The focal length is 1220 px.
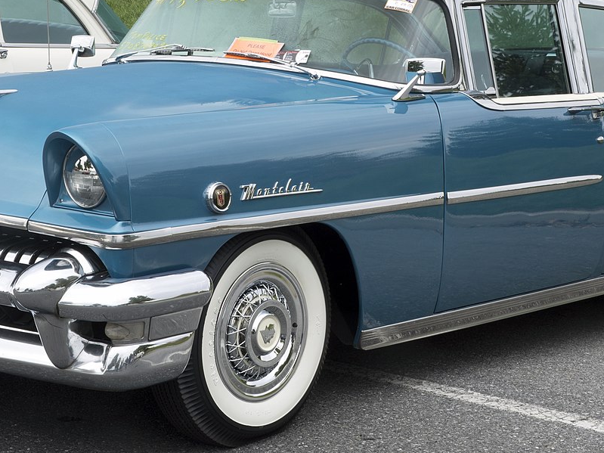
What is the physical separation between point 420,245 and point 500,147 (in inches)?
21.0

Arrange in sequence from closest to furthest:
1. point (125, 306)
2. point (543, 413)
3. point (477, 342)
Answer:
point (125, 306)
point (543, 413)
point (477, 342)

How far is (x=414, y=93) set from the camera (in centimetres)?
425

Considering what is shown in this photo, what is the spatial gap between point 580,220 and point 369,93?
1.08 metres

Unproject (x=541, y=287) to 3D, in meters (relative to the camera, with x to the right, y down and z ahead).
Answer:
(0.92, 0.24, 4.70)

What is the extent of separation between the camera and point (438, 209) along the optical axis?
420 cm

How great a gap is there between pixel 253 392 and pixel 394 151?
3.04ft

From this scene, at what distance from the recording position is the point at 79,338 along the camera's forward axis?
3.35 metres

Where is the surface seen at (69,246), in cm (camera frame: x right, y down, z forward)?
(-64, 6, 336)

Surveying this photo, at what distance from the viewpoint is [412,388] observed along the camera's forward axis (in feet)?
14.7

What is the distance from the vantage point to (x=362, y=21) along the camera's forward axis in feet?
14.9

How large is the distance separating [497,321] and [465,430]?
5.27 feet

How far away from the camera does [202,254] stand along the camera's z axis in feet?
11.4

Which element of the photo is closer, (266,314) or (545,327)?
(266,314)

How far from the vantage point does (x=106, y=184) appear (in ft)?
10.7

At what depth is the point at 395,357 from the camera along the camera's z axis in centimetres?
493

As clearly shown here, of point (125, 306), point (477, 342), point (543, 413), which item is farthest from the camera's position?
point (477, 342)

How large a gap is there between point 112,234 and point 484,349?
2274 mm

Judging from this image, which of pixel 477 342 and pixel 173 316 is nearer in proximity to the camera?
pixel 173 316

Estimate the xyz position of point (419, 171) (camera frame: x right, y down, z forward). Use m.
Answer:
(0.40, -0.19, 4.13)

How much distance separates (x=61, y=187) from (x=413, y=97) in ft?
4.61

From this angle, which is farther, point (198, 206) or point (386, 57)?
point (386, 57)

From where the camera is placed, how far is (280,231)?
3.76 metres
